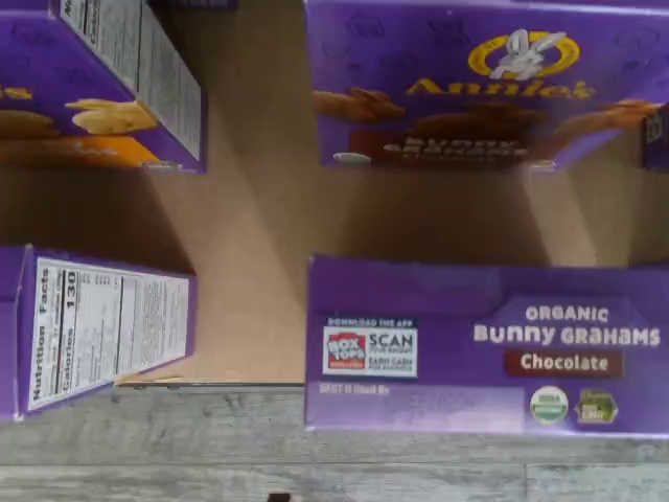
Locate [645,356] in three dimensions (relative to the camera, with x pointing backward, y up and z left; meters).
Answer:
(-0.164, -0.024, -0.078)

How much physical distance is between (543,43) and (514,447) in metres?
0.31

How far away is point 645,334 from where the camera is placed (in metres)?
0.16

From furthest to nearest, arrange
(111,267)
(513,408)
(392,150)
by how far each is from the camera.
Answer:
1. (392,150)
2. (111,267)
3. (513,408)

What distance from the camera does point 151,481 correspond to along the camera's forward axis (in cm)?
42.7

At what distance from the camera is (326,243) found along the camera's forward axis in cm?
36.9

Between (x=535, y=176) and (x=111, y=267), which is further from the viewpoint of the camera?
(x=535, y=176)

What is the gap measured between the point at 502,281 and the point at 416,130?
0.456 feet

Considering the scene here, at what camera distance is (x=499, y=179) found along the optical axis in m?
0.37

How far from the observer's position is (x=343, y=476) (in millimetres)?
429

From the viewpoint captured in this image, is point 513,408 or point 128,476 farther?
point 128,476

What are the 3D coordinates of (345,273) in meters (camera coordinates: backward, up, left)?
(-0.168, -0.003, -0.001)

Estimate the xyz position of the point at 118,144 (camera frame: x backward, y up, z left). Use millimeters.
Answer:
(-304, 56, 108)

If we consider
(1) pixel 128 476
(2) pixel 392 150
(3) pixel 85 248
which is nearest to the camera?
(2) pixel 392 150

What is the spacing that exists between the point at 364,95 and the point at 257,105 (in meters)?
0.14

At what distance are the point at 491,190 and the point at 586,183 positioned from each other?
5.6 centimetres

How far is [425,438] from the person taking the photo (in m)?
0.43

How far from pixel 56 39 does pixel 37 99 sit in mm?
57

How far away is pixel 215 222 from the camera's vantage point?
368mm

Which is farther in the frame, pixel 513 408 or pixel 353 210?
pixel 353 210

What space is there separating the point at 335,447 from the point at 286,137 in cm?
20.9

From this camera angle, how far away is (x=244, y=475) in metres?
0.43

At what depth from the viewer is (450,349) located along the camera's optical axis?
16.3 centimetres
